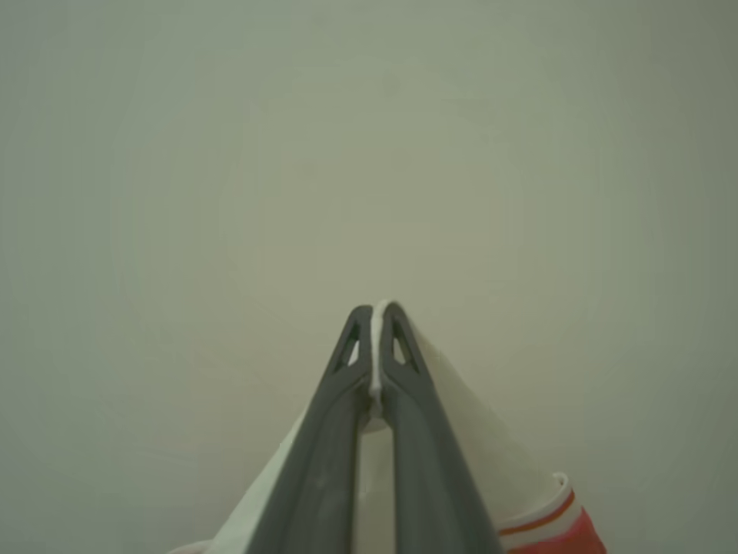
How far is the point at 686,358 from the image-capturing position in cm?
25.6

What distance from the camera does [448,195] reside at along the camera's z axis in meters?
0.304

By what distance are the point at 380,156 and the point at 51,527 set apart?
0.675 m

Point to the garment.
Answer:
[467, 438]

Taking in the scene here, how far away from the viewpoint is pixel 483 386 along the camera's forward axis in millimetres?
301

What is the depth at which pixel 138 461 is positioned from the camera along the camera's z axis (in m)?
0.482

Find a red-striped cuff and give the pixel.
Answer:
(552, 523)

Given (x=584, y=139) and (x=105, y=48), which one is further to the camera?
(x=105, y=48)

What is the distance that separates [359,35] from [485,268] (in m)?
0.218

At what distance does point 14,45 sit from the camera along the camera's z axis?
44.9cm

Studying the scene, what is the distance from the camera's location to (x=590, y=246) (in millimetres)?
273

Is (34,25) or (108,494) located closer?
(34,25)

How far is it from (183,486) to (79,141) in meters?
0.425

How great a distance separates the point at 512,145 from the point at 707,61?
5.34 inches

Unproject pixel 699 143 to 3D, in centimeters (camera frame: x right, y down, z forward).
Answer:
(22.8, -9.2, 24.8)

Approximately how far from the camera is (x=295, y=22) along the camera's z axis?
364 millimetres

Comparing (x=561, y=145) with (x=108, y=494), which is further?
(x=108, y=494)

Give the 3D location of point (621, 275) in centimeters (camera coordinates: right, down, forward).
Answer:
(18.6, -0.1, 26.8)

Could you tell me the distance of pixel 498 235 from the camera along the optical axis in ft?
0.960
